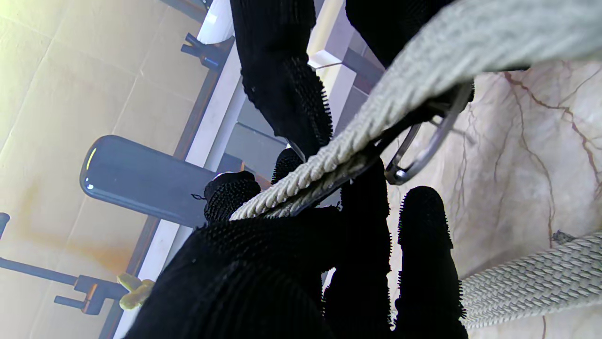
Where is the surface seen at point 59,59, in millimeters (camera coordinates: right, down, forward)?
(-288, -146, 310)

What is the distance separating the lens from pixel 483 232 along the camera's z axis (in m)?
0.215

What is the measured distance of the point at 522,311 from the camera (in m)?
0.164

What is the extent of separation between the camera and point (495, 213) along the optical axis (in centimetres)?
21.2

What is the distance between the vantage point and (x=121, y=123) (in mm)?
335

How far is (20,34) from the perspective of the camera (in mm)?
296

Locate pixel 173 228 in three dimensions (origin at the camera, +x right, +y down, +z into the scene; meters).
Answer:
(-0.170, 0.070, 0.362)

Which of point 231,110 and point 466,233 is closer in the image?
point 466,233

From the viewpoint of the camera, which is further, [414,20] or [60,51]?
[60,51]

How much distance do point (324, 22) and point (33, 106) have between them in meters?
0.416

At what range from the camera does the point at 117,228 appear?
0.339 m

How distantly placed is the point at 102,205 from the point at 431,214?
381 millimetres

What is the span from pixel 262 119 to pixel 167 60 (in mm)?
152

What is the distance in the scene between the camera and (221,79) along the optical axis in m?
0.375

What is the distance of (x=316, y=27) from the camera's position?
0.417 m

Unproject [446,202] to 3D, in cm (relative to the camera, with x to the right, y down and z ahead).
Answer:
(15.7, 2.5, 26.6)

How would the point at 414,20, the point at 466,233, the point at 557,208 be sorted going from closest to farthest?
the point at 414,20 → the point at 557,208 → the point at 466,233

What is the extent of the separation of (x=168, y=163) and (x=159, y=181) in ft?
0.089

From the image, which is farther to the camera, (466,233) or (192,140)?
(192,140)

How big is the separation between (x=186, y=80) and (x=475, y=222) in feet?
1.252

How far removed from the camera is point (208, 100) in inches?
14.57

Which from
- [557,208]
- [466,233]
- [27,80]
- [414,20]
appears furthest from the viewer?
[27,80]

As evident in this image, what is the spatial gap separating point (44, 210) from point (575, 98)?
0.538m
